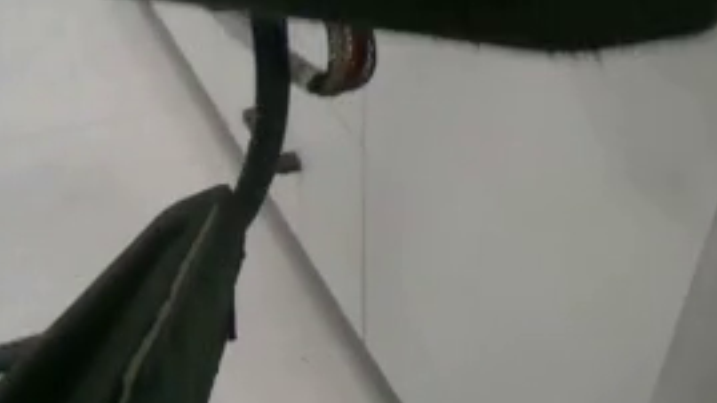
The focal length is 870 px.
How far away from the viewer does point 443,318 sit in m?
0.643

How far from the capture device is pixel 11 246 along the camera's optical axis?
1.074m

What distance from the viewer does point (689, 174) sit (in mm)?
345

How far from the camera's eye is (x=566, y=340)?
0.475 m

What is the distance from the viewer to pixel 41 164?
1.188 metres

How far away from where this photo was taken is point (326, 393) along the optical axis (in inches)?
35.05

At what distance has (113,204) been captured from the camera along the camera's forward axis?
112.7 centimetres

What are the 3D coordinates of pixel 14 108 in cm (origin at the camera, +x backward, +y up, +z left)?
(-127.9, 12.3, 44.9)

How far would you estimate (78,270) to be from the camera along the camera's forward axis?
1042 millimetres

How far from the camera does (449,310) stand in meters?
0.630
